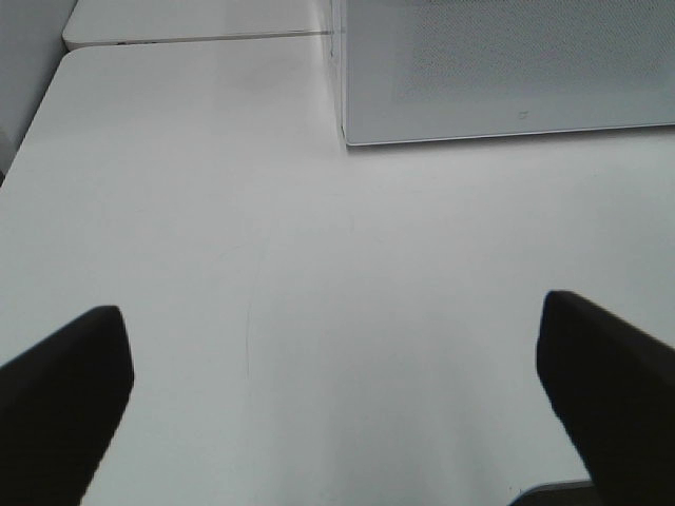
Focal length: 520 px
the spot at (403,201) depth (from camera): 50 centimetres
the spot at (117,267) depth (from camera): 46 centimetres
the spot at (409,484) observed depth: 34 centimetres
which farther the spot at (255,425) vs the spot at (99,19): the spot at (99,19)
relative depth the spot at (577,74) wrt the spot at (413,402): 12 centimetres
distance the spot at (409,484) to the spot at (577,74): 39 centimetres
the spot at (413,402) to the spot at (255,425) dist: 11 centimetres
